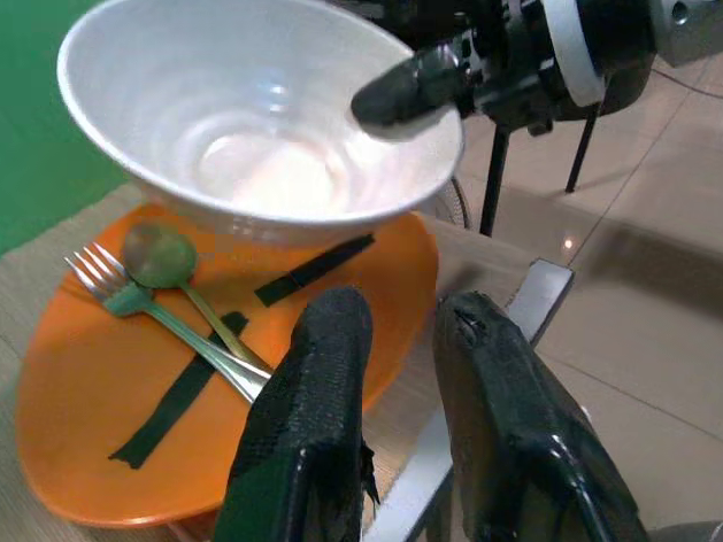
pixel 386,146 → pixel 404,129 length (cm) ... 1.4
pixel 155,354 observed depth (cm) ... 25.3
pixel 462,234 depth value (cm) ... 29.8
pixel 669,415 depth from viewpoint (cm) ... 87.6
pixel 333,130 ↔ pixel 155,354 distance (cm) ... 15.5
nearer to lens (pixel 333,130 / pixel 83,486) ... pixel 83,486
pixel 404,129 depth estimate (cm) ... 23.0
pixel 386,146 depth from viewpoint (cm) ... 24.0
